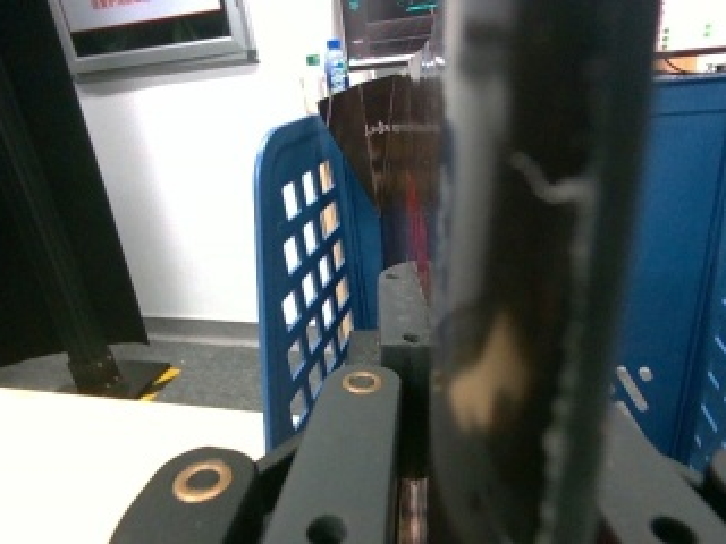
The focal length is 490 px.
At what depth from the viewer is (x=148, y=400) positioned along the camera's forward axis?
4.765 ft

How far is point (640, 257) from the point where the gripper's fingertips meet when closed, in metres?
0.15

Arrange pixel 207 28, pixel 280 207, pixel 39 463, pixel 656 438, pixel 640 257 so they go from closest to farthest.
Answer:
pixel 280 207 < pixel 640 257 < pixel 656 438 < pixel 39 463 < pixel 207 28

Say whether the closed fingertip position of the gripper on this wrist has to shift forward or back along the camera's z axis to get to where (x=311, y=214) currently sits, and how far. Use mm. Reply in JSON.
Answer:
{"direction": "forward", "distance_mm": 84}

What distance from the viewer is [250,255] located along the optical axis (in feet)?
5.20

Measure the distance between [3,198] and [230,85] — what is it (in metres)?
0.67

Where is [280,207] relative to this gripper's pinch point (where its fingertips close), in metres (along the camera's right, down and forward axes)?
(-0.043, -0.031, 0.061)

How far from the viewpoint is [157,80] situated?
55.95 inches

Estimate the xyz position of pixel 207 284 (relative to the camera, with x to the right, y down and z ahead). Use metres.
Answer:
(-0.517, 0.042, 1.671)

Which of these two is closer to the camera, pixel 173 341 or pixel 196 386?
pixel 196 386

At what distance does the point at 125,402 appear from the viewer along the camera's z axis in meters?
0.49

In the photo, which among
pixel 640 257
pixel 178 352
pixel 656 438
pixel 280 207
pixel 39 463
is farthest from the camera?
pixel 178 352

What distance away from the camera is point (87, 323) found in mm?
1480

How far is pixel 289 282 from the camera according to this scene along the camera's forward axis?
175 millimetres

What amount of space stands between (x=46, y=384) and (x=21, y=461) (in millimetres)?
1273

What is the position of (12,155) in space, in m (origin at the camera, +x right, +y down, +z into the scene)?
(-0.876, -0.293, 1.266)

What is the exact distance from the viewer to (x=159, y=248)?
165.2 centimetres

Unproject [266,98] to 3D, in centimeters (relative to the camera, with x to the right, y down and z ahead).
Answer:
(-26.6, -48.3, 138.1)

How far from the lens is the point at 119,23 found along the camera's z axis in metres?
1.37

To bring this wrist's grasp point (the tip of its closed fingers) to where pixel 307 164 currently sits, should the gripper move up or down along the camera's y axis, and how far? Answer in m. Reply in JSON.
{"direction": "up", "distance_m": 0.050}

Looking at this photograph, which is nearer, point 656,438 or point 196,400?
point 656,438

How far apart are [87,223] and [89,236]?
0.04m

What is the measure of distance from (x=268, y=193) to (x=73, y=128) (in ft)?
4.69

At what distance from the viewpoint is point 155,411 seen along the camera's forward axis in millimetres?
474

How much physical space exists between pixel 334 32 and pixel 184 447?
132.2cm

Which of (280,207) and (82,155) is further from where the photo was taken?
(82,155)

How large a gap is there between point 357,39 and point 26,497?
5.177 feet
